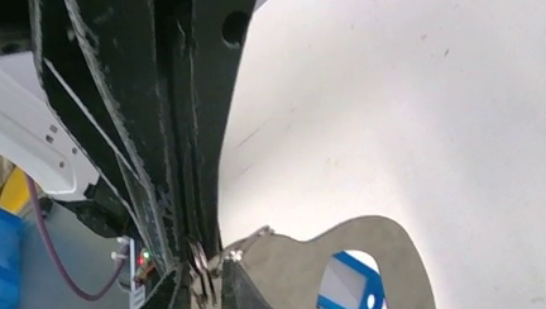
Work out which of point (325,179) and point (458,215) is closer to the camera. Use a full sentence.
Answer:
Comparing how far point (325,179) and point (458,215) are from the camera, the nearer is point (458,215).
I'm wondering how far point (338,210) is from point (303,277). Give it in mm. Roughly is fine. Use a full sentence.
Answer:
Point (303,277) and point (338,210) sit about 296 mm from each other.
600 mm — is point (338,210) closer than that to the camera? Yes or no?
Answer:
yes
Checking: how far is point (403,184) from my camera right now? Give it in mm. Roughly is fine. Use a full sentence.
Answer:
In this image, the depth of point (403,184) is roughly 446 mm.
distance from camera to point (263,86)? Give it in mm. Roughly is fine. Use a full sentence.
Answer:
Measured from the camera, point (263,86) is 646 mm away.
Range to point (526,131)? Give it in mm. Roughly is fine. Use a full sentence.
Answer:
Along the camera's viewing axis, point (526,131) is 403 mm out.
